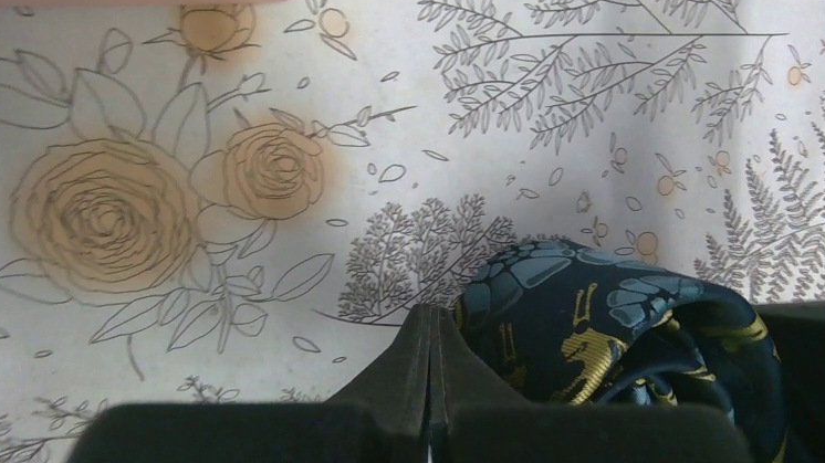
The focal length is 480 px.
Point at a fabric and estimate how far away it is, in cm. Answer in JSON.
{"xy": [598, 328], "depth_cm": 11.7}
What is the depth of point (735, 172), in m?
0.203
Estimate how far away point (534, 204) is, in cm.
16.4
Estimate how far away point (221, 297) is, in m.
0.129
